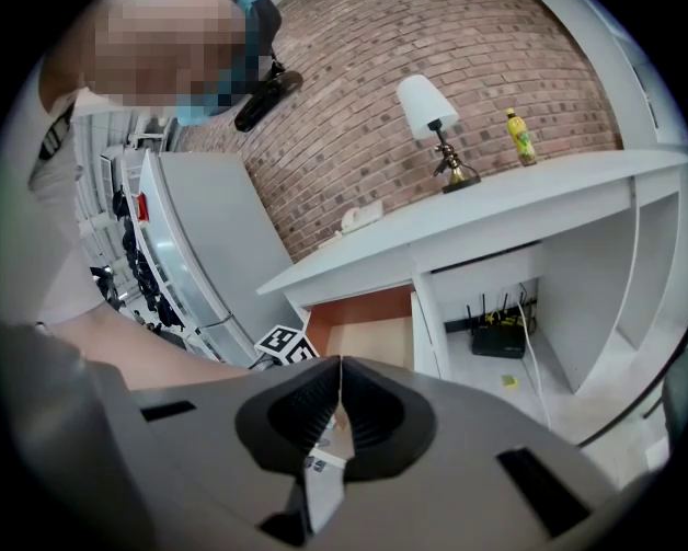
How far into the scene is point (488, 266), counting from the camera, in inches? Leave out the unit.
22.7
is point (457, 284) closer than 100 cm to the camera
Yes
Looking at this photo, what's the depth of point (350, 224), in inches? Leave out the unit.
24.9
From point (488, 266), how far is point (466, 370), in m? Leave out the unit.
0.482
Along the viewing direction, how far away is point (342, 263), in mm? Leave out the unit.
242
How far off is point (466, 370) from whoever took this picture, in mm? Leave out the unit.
601
